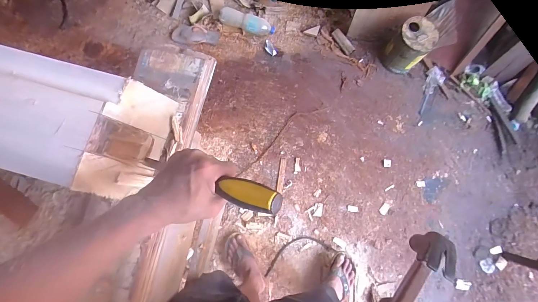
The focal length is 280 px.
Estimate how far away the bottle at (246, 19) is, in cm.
139.7
